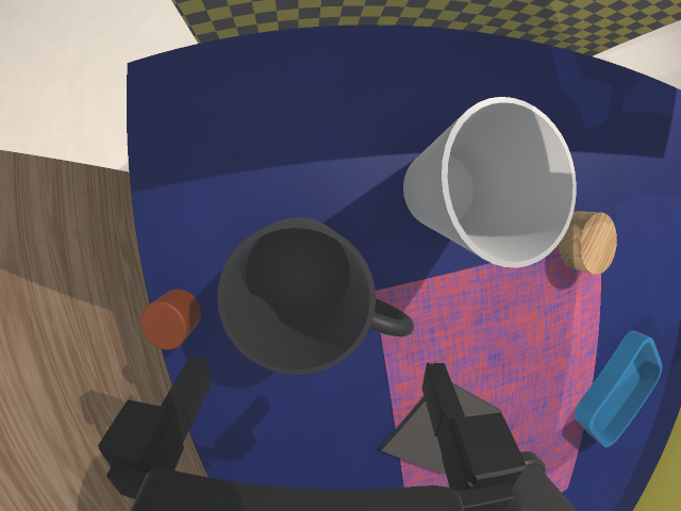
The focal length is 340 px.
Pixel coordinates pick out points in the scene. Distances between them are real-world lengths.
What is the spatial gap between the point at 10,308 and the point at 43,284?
0.08 m

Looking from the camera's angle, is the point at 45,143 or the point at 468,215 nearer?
the point at 468,215

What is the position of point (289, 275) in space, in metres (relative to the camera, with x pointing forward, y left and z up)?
(0.236, 0.036, -0.014)

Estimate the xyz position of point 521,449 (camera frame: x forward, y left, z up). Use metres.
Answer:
(0.297, -0.205, -0.219)

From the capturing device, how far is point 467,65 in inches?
9.18

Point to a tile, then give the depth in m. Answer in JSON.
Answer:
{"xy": [419, 433], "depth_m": 0.266}

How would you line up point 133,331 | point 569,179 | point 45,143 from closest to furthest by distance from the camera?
point 569,179 < point 133,331 < point 45,143

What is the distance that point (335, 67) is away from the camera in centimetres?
22.3

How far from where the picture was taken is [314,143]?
0.753ft

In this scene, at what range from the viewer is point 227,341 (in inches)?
9.54

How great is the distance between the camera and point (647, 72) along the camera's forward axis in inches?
35.42

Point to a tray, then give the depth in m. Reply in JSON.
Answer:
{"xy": [625, 393], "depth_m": 0.309}

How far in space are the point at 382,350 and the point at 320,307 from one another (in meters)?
0.06

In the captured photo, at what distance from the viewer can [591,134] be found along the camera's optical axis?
25.5 cm

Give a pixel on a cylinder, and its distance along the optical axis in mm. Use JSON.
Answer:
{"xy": [170, 318], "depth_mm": 198}

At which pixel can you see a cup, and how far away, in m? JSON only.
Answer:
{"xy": [496, 183], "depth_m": 0.216}

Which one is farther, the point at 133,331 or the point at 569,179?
the point at 133,331

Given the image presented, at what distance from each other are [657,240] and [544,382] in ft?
0.78

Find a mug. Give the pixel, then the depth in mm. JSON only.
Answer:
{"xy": [301, 298], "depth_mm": 239}

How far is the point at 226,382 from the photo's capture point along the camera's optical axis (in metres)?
0.25

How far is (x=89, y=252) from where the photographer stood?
0.50m

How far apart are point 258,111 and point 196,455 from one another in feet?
3.13
